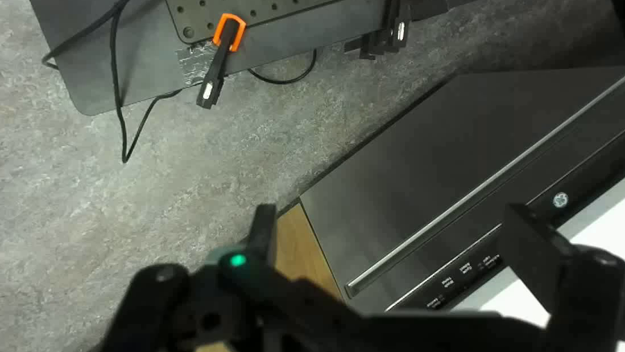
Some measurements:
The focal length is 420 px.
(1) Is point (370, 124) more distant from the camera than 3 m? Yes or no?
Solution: no
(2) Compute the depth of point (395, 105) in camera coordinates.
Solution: 1.293 m
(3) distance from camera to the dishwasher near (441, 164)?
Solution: 0.780 m
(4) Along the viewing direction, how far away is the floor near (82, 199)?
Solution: 1.216 m
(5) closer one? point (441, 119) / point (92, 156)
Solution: point (441, 119)
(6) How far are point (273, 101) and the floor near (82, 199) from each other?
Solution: 0.628 m
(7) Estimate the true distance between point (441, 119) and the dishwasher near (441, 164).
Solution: 0.224 m
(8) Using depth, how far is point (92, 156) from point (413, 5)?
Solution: 1.016 m
